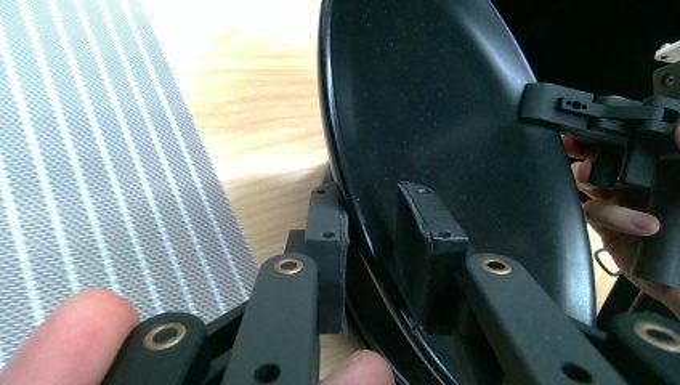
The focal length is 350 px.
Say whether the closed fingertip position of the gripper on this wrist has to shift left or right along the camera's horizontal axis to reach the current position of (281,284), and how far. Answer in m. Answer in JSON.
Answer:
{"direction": "left", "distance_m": 0.021}

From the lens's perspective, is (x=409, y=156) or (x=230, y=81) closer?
(x=409, y=156)

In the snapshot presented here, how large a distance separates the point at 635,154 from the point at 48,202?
0.33 m

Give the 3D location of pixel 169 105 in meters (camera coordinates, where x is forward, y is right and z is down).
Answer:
(0.205, -0.101, -0.052)

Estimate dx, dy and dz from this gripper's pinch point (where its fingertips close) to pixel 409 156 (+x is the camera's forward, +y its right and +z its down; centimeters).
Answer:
(5.6, 2.4, -2.5)

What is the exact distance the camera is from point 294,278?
0.223ft

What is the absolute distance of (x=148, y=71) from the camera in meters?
0.21

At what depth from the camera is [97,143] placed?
17.2 centimetres

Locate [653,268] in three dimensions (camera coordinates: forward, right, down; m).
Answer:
(0.226, 0.205, 0.050)

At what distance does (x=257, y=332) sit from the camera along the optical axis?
0.179 feet

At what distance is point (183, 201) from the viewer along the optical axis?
0.18m

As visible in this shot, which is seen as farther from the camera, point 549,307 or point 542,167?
point 542,167

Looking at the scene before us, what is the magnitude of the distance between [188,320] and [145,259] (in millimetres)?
118

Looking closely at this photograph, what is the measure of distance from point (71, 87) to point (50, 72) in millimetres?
11

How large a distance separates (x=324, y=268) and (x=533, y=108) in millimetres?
203

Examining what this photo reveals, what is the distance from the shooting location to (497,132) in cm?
21.9

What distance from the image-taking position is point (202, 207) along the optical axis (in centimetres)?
18.6

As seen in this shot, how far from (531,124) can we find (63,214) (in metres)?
0.27

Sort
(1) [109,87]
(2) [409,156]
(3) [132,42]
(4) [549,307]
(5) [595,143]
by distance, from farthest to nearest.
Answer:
(5) [595,143]
(3) [132,42]
(1) [109,87]
(2) [409,156]
(4) [549,307]

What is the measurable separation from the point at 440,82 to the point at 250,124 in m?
0.12

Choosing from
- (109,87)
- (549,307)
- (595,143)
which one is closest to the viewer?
(549,307)

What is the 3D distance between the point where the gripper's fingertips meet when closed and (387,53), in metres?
0.10

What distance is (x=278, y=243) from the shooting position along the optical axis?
0.20 m

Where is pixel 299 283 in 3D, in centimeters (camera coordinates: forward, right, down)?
(6.7, -0.8, 1.7)

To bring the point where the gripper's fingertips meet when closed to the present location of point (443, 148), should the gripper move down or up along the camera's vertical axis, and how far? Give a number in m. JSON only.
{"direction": "up", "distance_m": 0.032}

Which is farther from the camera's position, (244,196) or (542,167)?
(542,167)

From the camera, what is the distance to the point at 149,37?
22.1 centimetres
